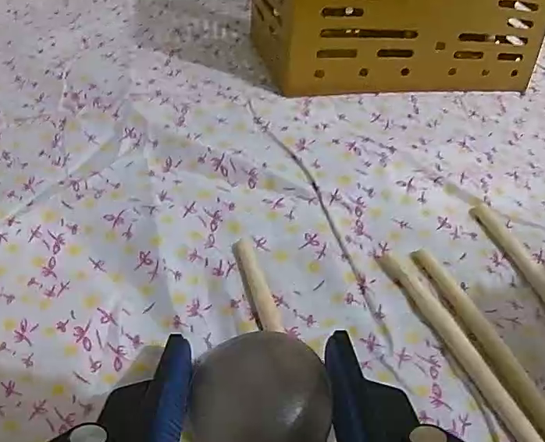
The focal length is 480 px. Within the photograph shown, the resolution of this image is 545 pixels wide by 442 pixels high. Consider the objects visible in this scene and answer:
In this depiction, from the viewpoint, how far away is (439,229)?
16.9 centimetres

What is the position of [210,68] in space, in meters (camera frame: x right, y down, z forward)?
(-0.031, -0.077, 0.232)

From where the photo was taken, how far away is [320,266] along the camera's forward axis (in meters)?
0.154

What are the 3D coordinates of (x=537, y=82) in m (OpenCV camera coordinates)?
(0.166, -0.087, 0.260)

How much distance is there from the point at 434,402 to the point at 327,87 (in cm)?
15.1

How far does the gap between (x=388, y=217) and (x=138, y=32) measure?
0.181 meters

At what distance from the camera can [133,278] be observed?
5.72 inches

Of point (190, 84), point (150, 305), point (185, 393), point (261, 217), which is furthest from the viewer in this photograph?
point (190, 84)

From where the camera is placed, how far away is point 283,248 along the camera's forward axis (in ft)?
0.518

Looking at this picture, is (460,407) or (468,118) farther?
(468,118)

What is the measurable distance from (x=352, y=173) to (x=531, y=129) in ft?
0.374

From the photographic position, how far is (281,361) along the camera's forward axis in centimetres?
11.2

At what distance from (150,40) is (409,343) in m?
0.208

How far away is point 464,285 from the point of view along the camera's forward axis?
6.00 inches

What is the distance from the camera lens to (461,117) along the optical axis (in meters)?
0.221

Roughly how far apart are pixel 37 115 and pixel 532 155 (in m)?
0.232

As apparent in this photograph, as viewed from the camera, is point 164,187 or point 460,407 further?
point 164,187

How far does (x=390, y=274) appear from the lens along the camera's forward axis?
15.4 cm

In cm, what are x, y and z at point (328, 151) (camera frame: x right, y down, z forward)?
(2.2, -2.8, 18.9)

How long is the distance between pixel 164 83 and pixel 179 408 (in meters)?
0.164

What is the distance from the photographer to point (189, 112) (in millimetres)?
203

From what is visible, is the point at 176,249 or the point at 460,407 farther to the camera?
the point at 176,249

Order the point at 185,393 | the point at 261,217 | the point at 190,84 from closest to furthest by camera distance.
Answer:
1. the point at 185,393
2. the point at 261,217
3. the point at 190,84
